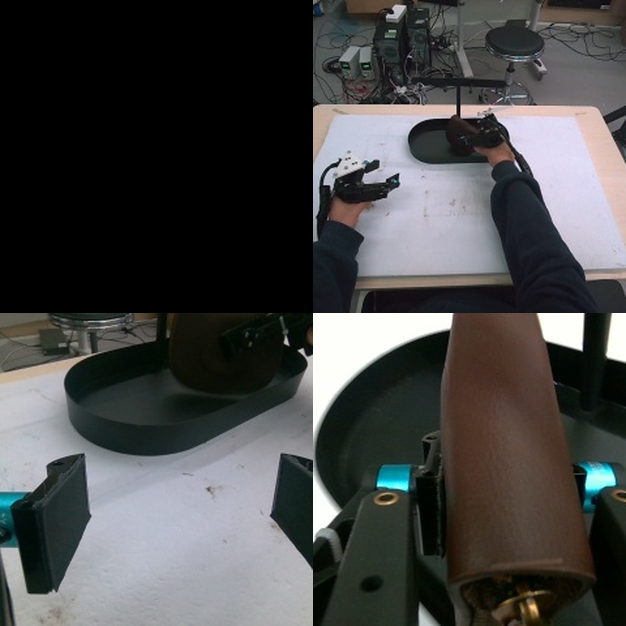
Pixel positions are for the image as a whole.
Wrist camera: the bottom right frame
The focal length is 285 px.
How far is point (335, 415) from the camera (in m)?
0.20
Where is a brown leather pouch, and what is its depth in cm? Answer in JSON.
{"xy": [503, 444], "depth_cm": 6.5}
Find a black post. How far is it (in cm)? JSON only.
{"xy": [596, 358], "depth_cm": 14.0}
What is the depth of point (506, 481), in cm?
6.0
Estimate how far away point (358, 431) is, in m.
0.21
